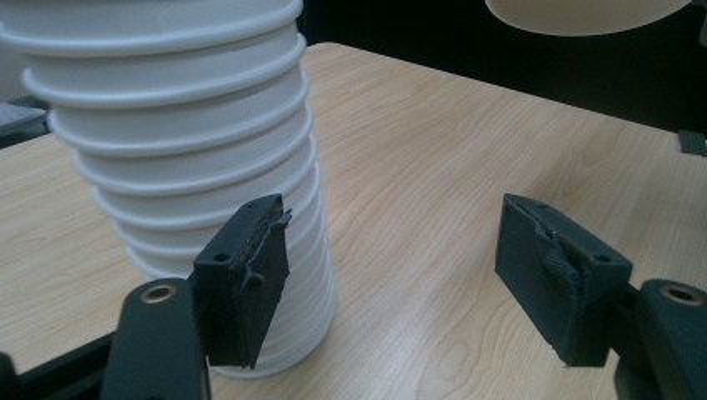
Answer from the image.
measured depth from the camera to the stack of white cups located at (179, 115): 101 millimeters
